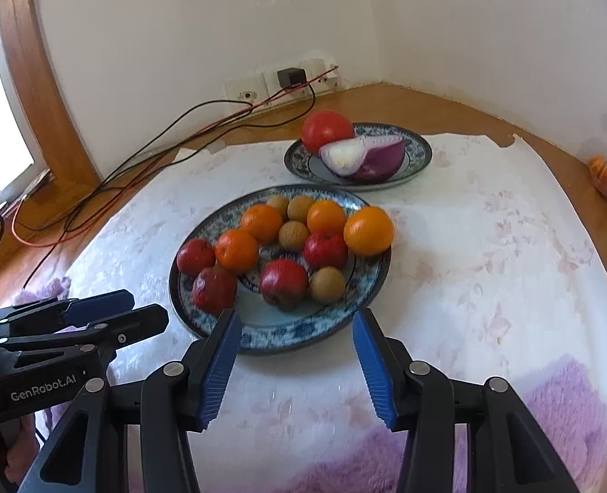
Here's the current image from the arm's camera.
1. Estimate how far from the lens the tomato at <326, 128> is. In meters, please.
About 0.304 meters
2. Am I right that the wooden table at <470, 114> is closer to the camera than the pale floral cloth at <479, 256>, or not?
No
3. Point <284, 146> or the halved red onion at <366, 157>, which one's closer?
The halved red onion at <366, 157>
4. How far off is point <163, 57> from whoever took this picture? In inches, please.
About 16.1 inches
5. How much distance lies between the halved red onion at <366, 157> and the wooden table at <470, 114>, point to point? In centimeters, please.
About 38.0 centimeters
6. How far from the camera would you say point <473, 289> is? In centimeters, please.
About 17.0 centimeters
